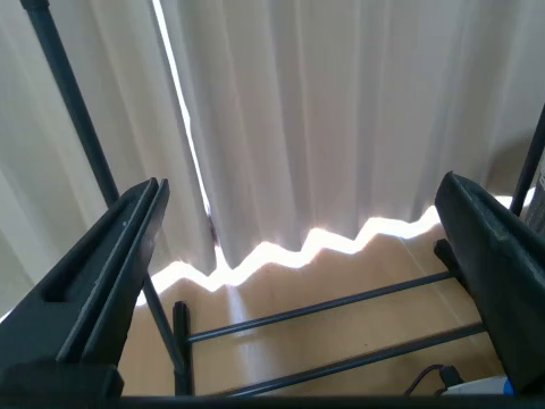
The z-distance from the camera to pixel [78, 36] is 28.7 in.
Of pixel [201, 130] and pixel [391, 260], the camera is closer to pixel [201, 130].
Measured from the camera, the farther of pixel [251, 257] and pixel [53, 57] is pixel [251, 257].
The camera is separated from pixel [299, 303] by 40.3 in.
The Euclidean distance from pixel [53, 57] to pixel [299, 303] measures 31.6 in.
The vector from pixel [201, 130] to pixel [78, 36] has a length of 11.6 in.
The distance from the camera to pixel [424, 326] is 36.5 in.
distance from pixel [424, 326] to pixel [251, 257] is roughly 20.1 in
